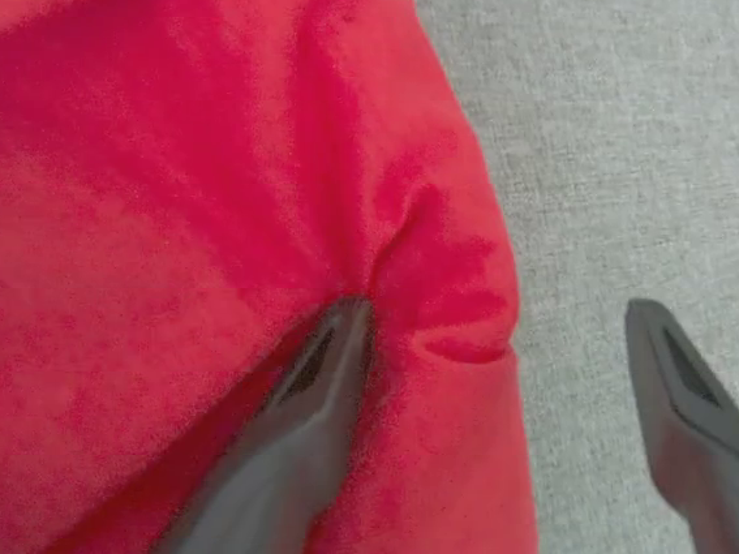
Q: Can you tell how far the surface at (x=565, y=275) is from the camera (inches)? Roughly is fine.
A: about 6 in
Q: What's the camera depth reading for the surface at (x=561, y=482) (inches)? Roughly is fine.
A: about 5 in
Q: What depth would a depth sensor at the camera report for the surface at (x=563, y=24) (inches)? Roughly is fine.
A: about 6 in
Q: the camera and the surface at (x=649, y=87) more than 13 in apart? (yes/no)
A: no
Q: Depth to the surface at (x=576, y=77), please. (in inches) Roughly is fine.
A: about 6 in
